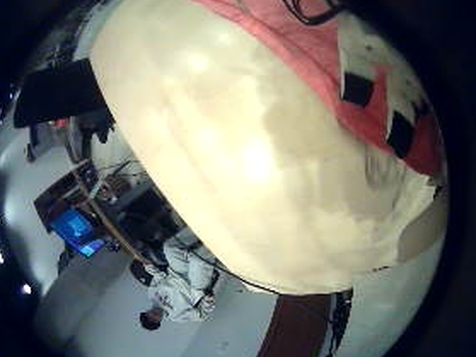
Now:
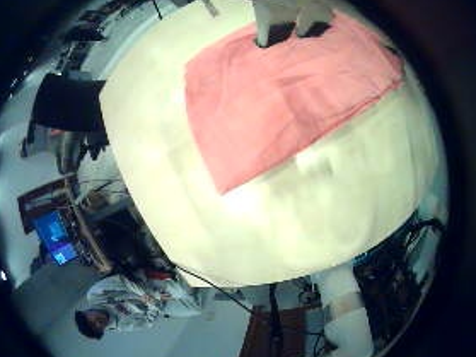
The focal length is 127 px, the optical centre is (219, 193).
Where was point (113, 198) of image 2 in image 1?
[134, 181]
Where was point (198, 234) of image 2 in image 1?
[291, 258]
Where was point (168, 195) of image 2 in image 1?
[249, 208]
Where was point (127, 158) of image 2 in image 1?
[146, 137]
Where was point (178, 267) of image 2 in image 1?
[238, 278]
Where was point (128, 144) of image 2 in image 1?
[146, 110]
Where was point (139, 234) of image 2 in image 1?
[165, 211]
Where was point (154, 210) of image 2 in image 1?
[212, 225]
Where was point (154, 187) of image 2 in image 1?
[216, 191]
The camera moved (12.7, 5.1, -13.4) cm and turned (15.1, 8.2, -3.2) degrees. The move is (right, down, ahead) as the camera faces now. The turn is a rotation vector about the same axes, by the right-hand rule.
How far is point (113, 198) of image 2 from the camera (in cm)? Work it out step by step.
Same point in image 1: (134, 181)
Lens distortion: too large to triangulate
Estimated depth ≈ 171.6 cm
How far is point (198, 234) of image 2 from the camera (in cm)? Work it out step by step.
Same point in image 1: (291, 258)
Lens distortion: too large to triangulate
Estimated depth ≈ 27.8 cm
